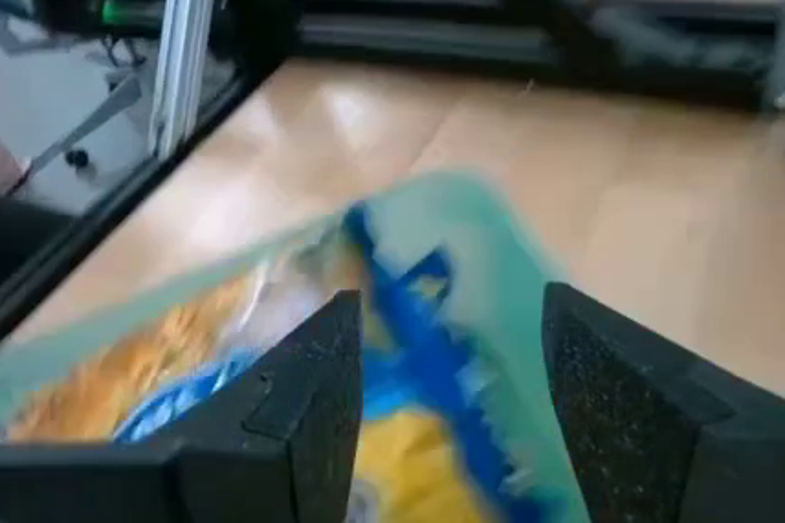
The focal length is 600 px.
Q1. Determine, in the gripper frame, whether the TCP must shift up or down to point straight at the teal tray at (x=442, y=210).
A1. down

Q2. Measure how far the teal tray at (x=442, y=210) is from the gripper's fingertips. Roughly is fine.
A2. 18cm

